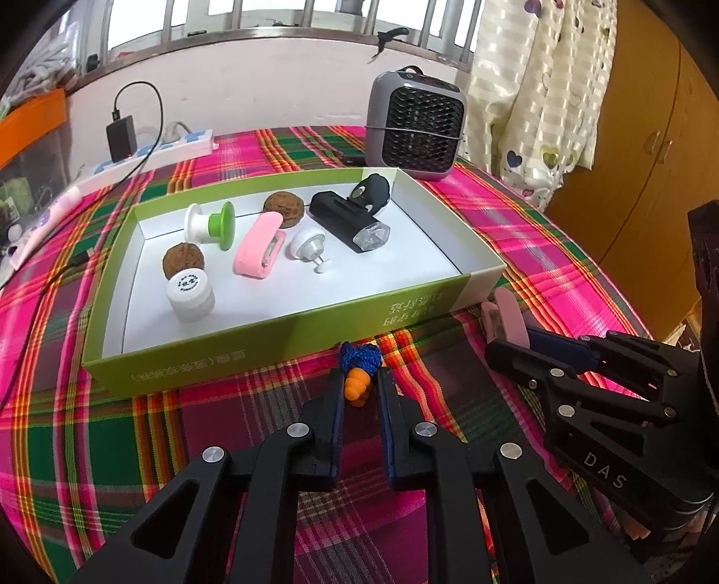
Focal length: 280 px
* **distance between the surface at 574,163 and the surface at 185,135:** 43 inches
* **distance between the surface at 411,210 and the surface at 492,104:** 23 inches
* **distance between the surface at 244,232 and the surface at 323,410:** 6 inches
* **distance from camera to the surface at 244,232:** 8 inches
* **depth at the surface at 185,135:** 12 inches
